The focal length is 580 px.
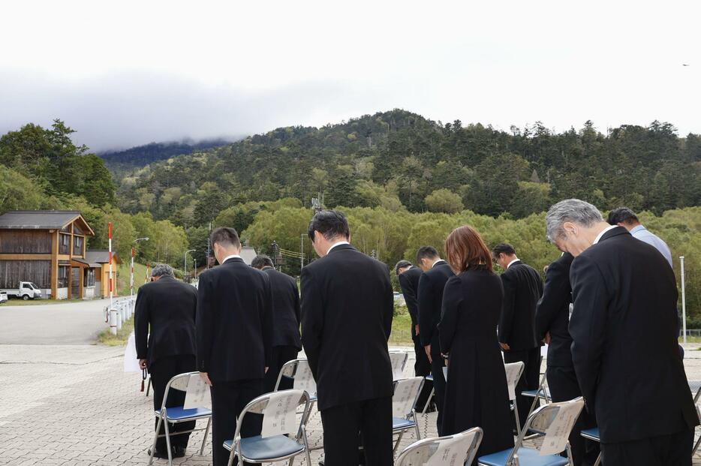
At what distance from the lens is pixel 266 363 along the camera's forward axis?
4973 mm

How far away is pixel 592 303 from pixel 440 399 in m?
3.23

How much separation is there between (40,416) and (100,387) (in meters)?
2.37

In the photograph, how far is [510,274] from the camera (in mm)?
5953

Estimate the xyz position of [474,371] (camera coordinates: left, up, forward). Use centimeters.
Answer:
(-87, -98, 410)

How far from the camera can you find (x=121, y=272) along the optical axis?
59625 millimetres

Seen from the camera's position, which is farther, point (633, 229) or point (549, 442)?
point (633, 229)

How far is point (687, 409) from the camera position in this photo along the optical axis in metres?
2.70

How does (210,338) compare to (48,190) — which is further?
(48,190)

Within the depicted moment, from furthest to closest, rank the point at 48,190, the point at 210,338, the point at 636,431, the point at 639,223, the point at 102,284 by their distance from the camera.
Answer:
the point at 48,190, the point at 102,284, the point at 639,223, the point at 210,338, the point at 636,431

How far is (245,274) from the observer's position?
4.68 m

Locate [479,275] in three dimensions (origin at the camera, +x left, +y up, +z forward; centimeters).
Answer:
(-95, -32, 430)

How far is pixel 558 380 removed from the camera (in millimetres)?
4512

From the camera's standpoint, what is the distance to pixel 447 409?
4.18 meters

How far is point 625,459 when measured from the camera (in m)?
2.65

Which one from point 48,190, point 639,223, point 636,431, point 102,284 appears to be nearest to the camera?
point 636,431

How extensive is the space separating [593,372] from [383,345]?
1397mm

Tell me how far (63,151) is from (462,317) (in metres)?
80.7

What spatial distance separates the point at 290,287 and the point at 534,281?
8.99 ft

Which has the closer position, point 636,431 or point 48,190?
point 636,431

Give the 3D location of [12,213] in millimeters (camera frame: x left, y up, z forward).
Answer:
(26981, 1557, 46438)

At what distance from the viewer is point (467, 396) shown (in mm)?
4086

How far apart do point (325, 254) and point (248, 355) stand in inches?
50.6
